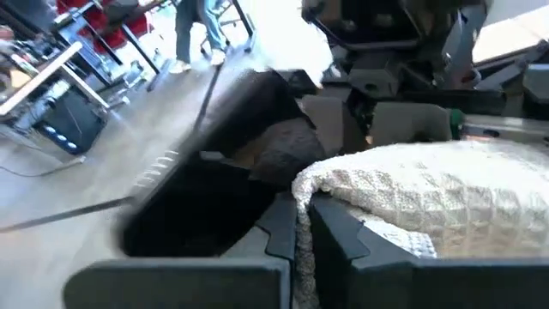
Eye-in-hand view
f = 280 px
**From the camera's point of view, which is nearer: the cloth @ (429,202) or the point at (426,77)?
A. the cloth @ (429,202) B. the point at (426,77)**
A

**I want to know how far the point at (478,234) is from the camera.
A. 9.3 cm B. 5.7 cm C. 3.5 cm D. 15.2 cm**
A

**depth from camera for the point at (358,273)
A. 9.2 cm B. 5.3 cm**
B

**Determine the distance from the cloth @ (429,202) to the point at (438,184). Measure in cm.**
0.8 cm.

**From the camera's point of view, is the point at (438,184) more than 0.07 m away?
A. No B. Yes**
B

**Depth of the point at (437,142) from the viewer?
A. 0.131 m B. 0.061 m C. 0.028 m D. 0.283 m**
A

